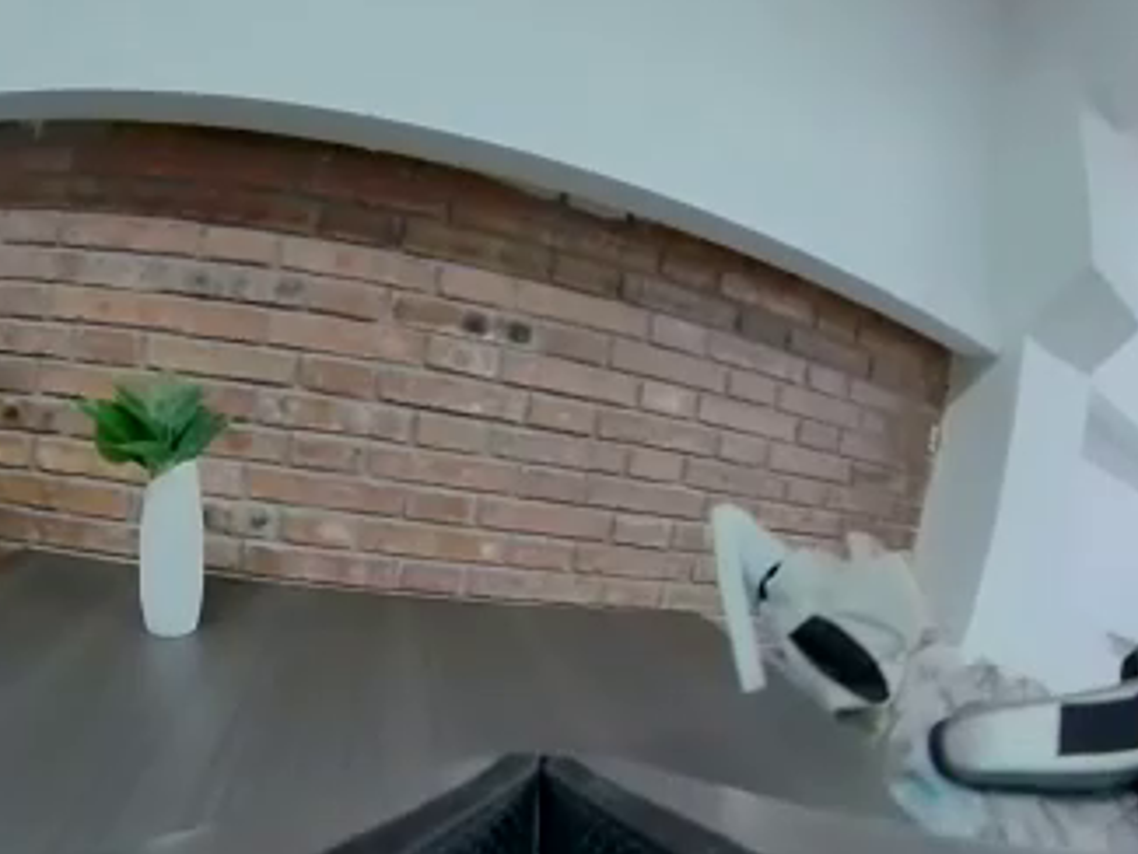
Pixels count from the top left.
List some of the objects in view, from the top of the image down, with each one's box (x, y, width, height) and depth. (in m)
1. green leafy plant: [81, 382, 147, 94]; 0.493 m
2. white vase: [140, 462, 63, 175]; 0.526 m

